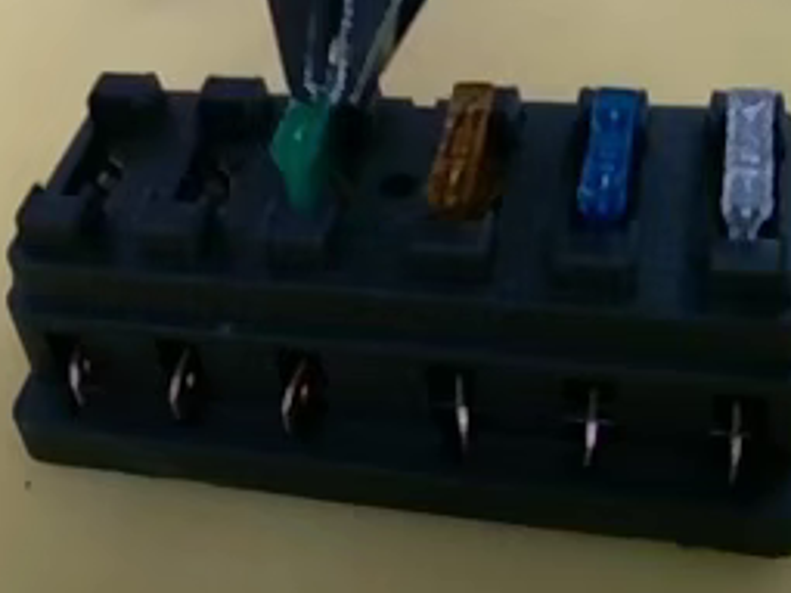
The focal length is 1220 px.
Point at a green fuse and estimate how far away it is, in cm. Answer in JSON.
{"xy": [311, 116], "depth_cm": 13.5}
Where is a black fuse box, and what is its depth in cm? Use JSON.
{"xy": [516, 364], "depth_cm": 12.9}
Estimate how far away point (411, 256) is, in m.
0.129
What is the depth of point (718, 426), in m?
0.129
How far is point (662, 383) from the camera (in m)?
0.126
